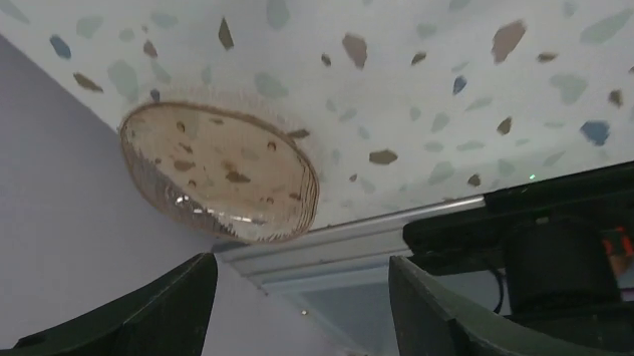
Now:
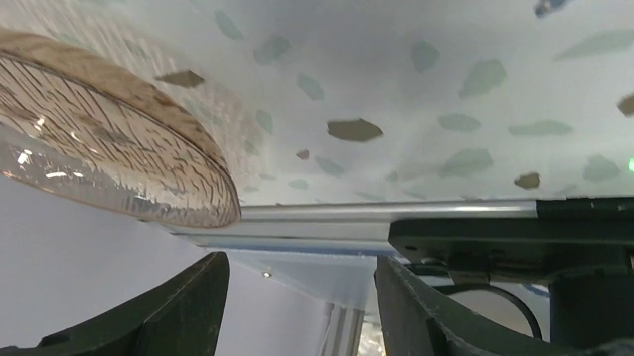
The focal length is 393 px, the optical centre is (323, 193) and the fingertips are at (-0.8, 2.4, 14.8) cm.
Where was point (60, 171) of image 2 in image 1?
[199, 209]
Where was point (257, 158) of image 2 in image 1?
[325, 185]
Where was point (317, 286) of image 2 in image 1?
[343, 325]
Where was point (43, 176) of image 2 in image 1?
[187, 213]
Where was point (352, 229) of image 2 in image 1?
[377, 241]
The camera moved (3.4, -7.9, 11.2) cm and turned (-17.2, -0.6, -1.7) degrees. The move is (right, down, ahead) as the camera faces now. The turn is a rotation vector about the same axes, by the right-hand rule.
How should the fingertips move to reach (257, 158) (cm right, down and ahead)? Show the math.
In image 1: (325, 185)
Lens distortion: small
Corrected for the turn = (325, 185) rotated by (17.2, 0.6, 1.7) degrees = (331, 63)
Disparity in y = 63 - 158 = -95 px
Pixels from centre = 63 - 193 = -130 px
Depth = (focal length · move down - pixels from centre · move ahead) / disparity = (393 · (-7.9) - (-130) · 11.2) / (-95) = (-3104.7 - (-1456)) / (-95) = -1648.7 / (-95) = 17.4 cm
Right of the camera = (x - centre x) · depth / focal length = (257 - 323) · 17.4 / 393 = -2.9 cm
Down from the camera = (y - centre y) · depth / focal length = (158 - 193) · 17.4 / 393 = -1.5 cm
From the fingertips = (right, down, depth) - fingertips = (-2.9, -1.5, 17.4) - (-0.8, 2.4, 14.8) = (-2.1, -3.9, 2.6) cm
Is that point where the fingertips would close? no
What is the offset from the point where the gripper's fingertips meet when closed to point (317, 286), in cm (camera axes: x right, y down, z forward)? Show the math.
In image 1: (343, 325)
Lens distortion: small
Corrected for the turn = (343, 325) rotated by (17.2, 0.6, 1.7) degrees = (344, 203)
Disparity in y = 203 - 286 = -83 px
Pixels from centre = 203 - 193 = 10 px
Depth = (focal length · move down - pixels from centre · move ahead) / disparity = (393 · (-7.9) - 10 · 11.2) / (-83) = (-3104.7 - 112) / (-83) = -3216.7 / (-83) = 38.8 cm
Right of the camera = (x - centre x) · depth / focal length = (317 - 323) · 38.8 / 393 = -0.6 cm
Down from the camera = (y - centre y) · depth / focal length = (286 - 193) · 38.8 / 393 = 9.2 cm
From the fingertips = (right, down, depth) - fingertips = (-0.6, 9.2, 38.8) - (-0.8, 2.4, 14.8) = (0.2, 6.8, 24.0) cm
Is that point where the fingertips would close? no
